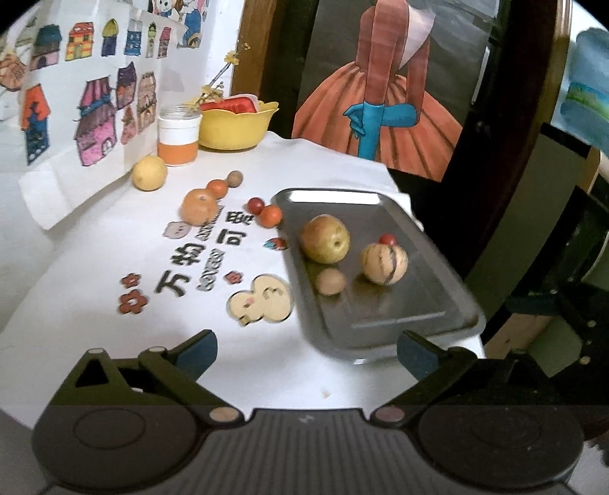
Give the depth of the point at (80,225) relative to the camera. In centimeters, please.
The point at (80,225) sits about 27.7 centimeters away.
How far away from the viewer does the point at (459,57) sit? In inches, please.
The point at (459,57) sits about 26.8 inches away.
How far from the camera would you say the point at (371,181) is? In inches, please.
22.9 inches, roughly.
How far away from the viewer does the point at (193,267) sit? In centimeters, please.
The point at (193,267) sits about 28.4 centimeters away.
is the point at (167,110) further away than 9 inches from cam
yes
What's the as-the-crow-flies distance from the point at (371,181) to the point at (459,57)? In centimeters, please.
About 68.1 centimeters, straight-line.
